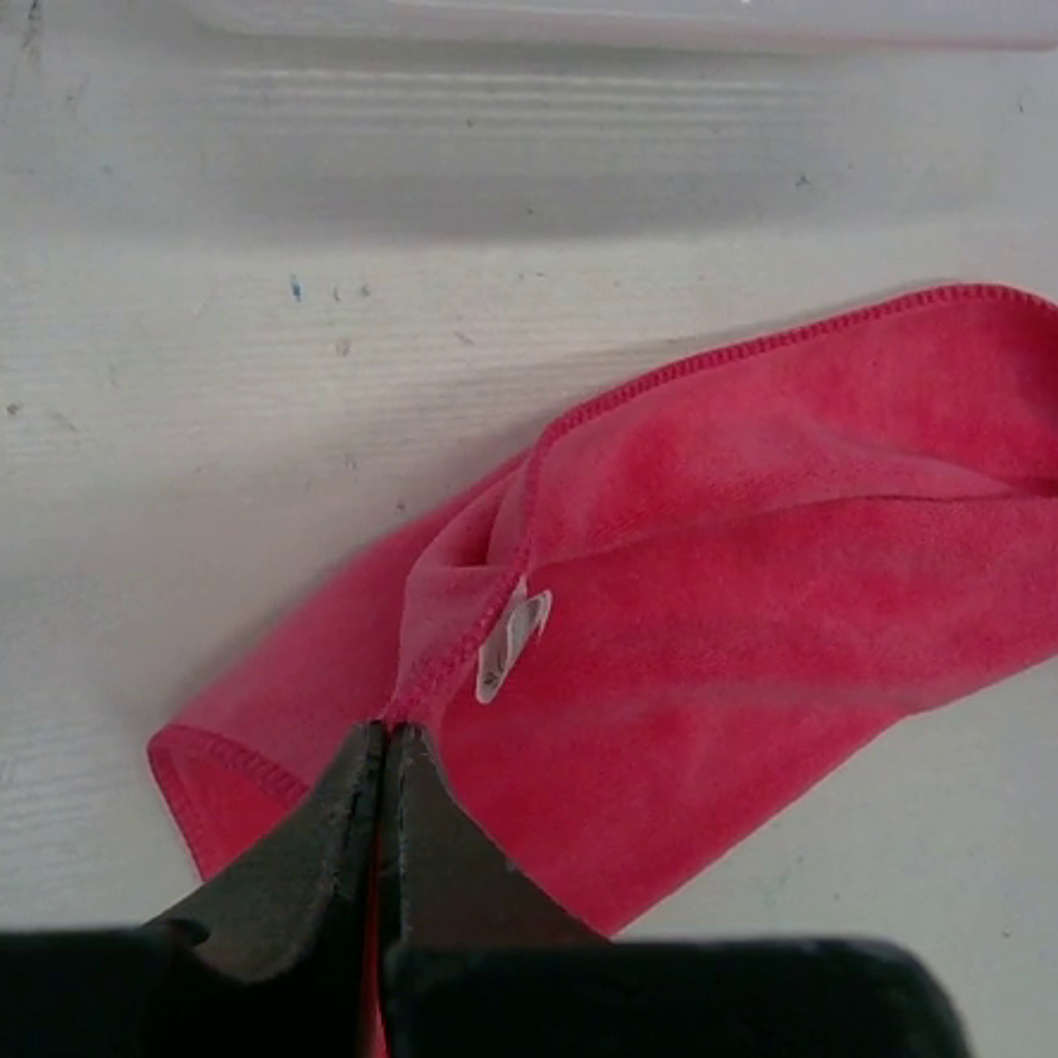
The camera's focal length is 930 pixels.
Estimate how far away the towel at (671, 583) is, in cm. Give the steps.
Actual size ≈ 13.6 cm
Edges: (606, 394), (755, 824)
Size in the image = √((755 − 606)² + (824 − 394)²) = 455 px
Distance = focal length × actual size ÷ size in the image = 930 × 13.6 ÷ 455 = 27.8 cm
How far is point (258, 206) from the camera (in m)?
0.240
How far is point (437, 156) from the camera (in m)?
0.251
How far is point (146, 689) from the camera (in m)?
0.244
